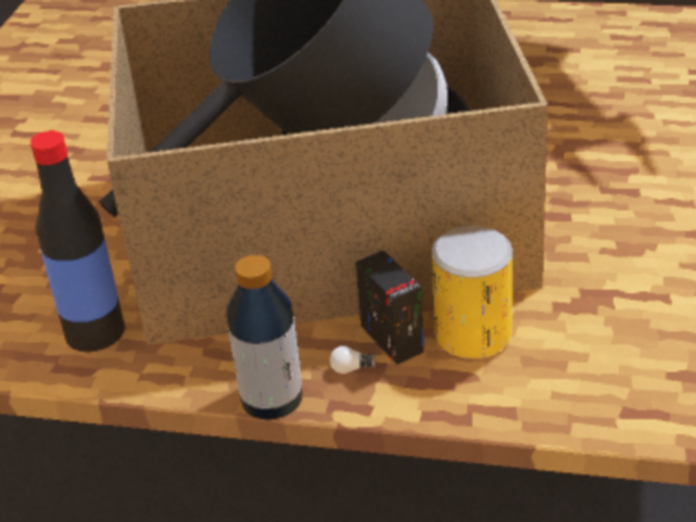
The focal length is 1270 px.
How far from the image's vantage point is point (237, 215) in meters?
1.177

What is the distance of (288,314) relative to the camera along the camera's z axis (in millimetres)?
1113

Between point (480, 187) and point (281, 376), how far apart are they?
25.8cm

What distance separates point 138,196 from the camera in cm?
115.0

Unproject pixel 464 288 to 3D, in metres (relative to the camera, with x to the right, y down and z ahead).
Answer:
(0.106, 0.025, 1.152)

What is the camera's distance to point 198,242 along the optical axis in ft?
3.907

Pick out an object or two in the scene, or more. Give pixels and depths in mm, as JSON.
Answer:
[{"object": "can", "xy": [473, 292], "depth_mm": 1153}, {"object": "box", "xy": [391, 306], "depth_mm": 1169}, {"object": "bottle", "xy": [74, 251], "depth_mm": 1181}, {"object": "bulb", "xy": [350, 359], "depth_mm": 1195}]

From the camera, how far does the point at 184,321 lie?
4.095 ft

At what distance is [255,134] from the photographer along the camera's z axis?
1.473 meters

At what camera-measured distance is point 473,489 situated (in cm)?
210.1

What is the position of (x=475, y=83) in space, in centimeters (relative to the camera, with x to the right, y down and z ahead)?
(14.9, -20.8, 146.8)

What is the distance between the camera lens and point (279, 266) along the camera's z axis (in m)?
1.221

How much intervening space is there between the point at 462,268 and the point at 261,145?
21.3 centimetres
